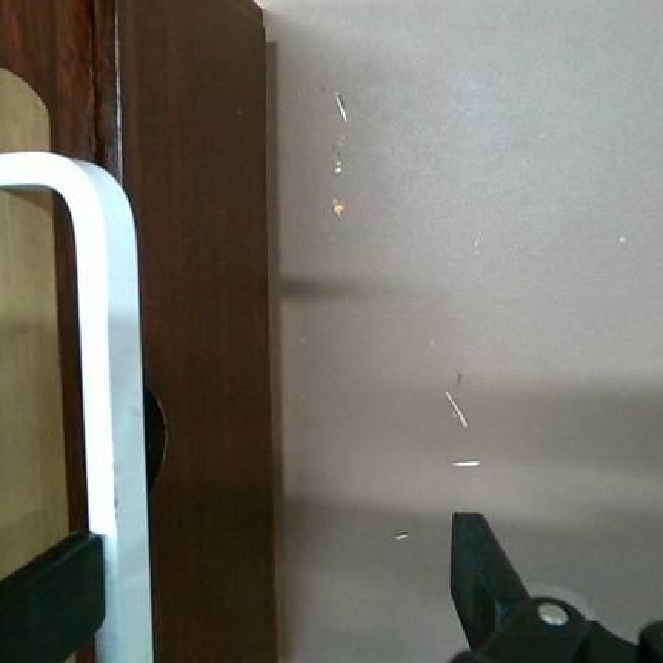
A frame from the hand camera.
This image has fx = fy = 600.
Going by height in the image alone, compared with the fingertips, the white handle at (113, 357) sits higher.
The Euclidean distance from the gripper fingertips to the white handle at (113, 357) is 69 mm.
